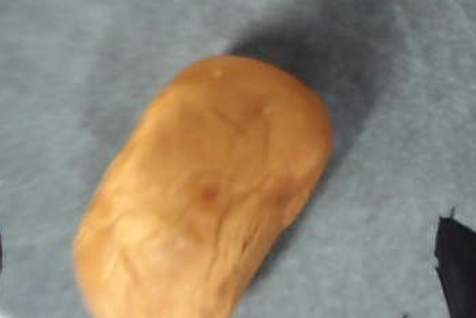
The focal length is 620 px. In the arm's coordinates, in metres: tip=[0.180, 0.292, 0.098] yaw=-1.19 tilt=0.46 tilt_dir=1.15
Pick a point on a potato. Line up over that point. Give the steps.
Potato: pixel (204, 202)
Going straight down, the gripper lands at: (258, 211)
Offset right in the picture: about -0.014 m
Offset up in the picture: about 0.001 m
Picture right, in the arm's axes = (cos(yaw), sin(yaw)) = (cos(-1.19), sin(-1.19)) = (0.372, -0.928)
Picture up, in the arm's axes = (-sin(yaw), cos(yaw)) = (0.928, 0.372)
Move = offset right * picture right + offset up * picture up = -0.014 * (0.372, -0.928) + 0.001 * (0.928, 0.372) = (-0.004, 0.013) m
Target = tip + move = (0.180, 0.292) + (-0.004, 0.013) = (0.176, 0.305) m
Distance to move = sqrt((-0.004)^2 + 0.013^2) = 0.014 m
Lined up before moving (within 0.02 m)? 0.014 < 0.02, so yes
